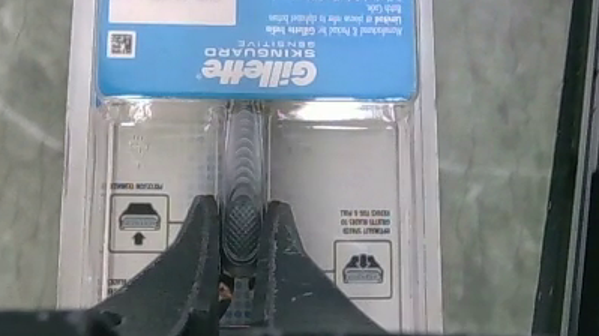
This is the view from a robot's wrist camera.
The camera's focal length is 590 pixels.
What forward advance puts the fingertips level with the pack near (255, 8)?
0.038 metres
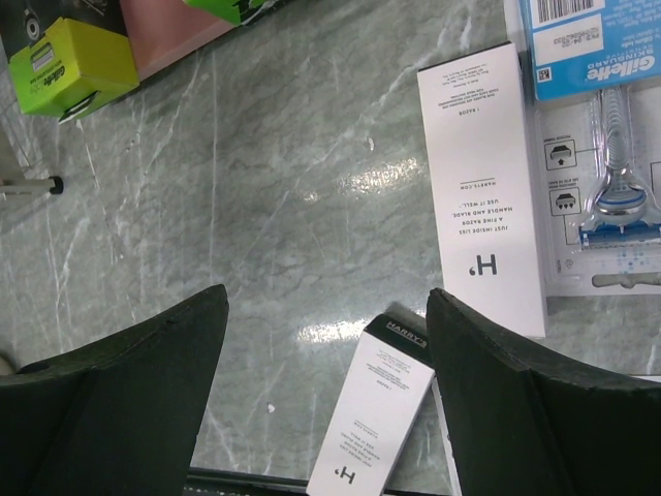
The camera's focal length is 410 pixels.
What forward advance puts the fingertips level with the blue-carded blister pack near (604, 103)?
0.117 metres
